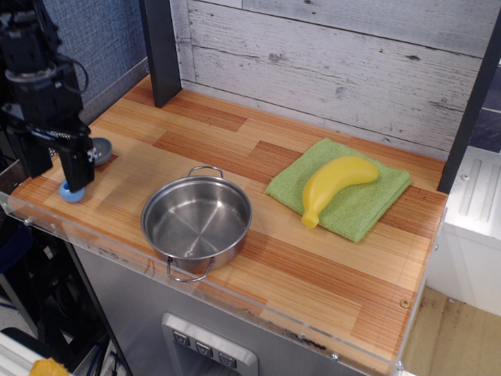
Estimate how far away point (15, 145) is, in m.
0.443
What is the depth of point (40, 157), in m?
0.465
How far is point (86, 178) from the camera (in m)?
0.446
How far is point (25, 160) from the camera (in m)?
0.451
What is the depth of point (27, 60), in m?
0.380
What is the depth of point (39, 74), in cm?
38.8
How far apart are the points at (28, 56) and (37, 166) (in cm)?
12.5
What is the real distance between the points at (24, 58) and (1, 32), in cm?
2.4
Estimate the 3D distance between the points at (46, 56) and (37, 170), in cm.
12.4
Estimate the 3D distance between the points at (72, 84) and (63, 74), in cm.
1.3
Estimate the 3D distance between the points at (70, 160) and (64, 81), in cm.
6.9
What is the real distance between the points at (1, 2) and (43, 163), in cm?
17.8
